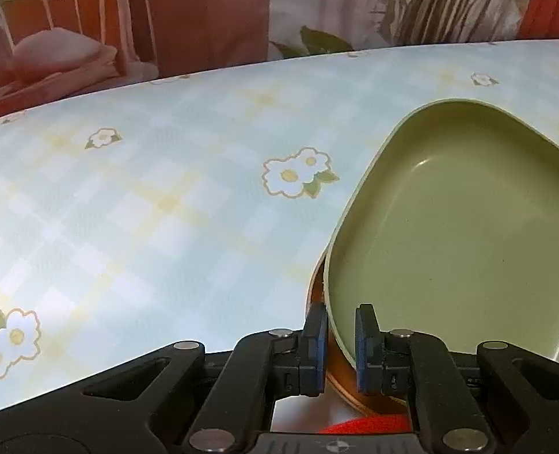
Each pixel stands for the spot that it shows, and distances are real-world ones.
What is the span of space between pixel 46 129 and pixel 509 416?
33.6cm

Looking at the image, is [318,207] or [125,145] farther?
[125,145]

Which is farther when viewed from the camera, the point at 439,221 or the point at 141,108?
the point at 141,108

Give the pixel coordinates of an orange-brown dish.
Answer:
(339, 372)

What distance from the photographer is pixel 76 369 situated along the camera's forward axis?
0.198 metres

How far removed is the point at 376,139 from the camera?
284 millimetres

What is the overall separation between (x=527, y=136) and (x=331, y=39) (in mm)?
272

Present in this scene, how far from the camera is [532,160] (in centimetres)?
19.3

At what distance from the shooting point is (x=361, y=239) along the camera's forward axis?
0.614ft

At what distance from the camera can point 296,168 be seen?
26.8 centimetres

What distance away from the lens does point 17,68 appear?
0.332m

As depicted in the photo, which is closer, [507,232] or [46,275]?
[507,232]

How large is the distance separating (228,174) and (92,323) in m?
0.121

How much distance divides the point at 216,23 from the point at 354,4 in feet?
0.441

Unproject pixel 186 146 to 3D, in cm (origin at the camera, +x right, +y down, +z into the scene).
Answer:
(-6.3, -5.3, 27.9)

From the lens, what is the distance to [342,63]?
0.340 m

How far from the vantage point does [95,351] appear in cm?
20.4

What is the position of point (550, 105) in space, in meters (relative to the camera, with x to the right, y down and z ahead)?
(0.236, -0.107, 0.314)
